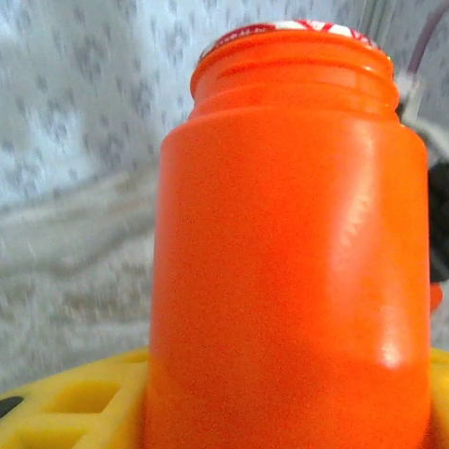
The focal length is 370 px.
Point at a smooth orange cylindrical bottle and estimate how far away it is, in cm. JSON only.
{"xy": [290, 325], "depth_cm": 5.3}
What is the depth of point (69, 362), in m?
0.341
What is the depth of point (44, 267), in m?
0.412
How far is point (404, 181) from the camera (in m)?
0.062
